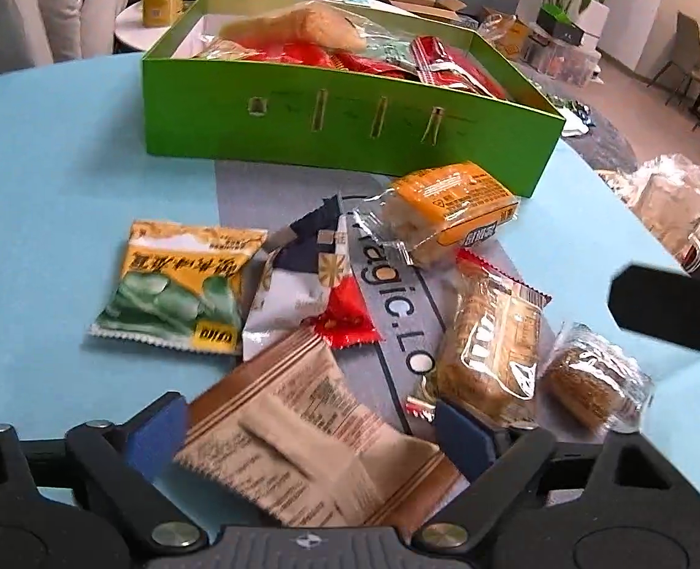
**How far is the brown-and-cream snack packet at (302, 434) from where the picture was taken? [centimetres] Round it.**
13

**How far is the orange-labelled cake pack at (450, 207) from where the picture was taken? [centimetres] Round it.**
23

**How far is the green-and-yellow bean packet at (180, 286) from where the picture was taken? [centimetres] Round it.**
19

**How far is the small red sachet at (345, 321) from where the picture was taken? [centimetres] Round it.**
20

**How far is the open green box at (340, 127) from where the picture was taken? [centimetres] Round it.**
27

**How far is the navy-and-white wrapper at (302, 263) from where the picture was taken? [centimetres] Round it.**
19

